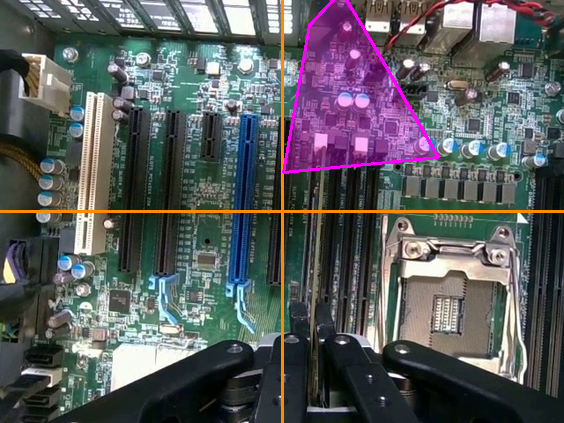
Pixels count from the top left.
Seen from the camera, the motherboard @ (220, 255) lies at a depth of 19.3 cm.
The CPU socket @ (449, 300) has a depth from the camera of 18.8 cm.
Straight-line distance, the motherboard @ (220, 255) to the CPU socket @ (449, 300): 12.8 cm.
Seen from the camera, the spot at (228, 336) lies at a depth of 19.2 cm.
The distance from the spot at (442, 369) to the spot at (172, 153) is 15.7 cm.
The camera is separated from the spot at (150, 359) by 18.7 cm.
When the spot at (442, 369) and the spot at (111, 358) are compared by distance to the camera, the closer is the spot at (442, 369).
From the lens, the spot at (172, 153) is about 18.6 cm away.
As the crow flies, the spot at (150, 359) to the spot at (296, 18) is 19.1 cm.
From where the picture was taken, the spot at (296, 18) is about 16.5 cm away.
